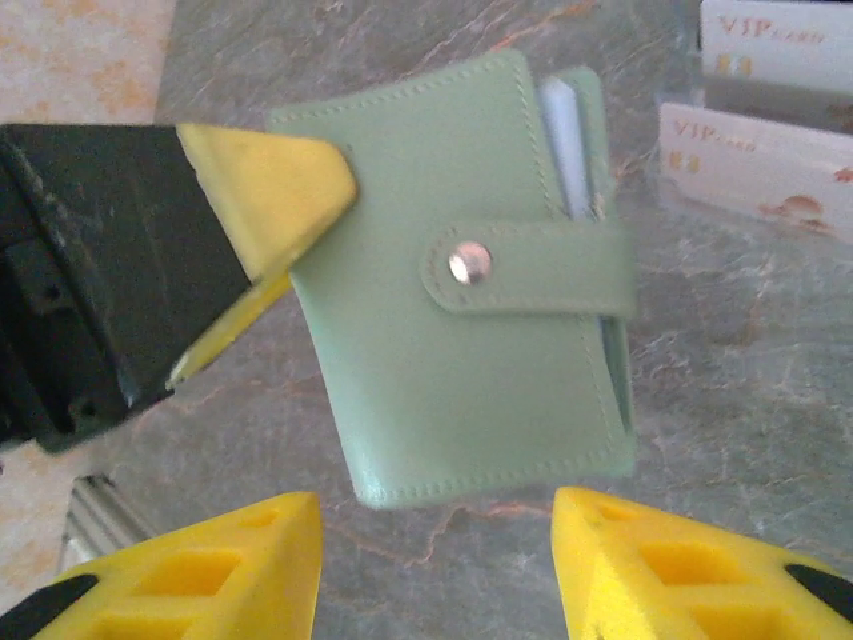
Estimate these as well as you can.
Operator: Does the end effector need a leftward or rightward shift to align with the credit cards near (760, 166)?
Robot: I'm going with right.
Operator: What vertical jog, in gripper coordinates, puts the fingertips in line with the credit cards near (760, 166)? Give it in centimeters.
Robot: Shift 3.9 centimeters up.
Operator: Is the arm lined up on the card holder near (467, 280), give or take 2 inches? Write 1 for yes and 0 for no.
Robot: 1
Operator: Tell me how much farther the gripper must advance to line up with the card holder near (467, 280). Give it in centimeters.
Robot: Around 4.1 centimeters forward.
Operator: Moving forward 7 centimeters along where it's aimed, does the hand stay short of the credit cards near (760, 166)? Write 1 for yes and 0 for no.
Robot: 1
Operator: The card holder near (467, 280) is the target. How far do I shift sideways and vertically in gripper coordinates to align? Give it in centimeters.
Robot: Move the gripper 0.8 centimeters right and 2.8 centimeters up.
